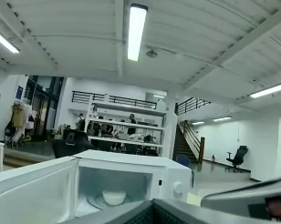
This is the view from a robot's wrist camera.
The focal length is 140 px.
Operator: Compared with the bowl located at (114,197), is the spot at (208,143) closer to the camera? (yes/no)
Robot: no
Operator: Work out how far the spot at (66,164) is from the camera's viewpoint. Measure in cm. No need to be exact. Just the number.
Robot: 38
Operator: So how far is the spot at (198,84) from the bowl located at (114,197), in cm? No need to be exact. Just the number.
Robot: 403
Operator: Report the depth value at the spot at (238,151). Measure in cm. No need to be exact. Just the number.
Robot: 475
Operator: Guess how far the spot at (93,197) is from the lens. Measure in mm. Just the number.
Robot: 532
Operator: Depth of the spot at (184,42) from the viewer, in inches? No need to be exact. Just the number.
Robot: 94
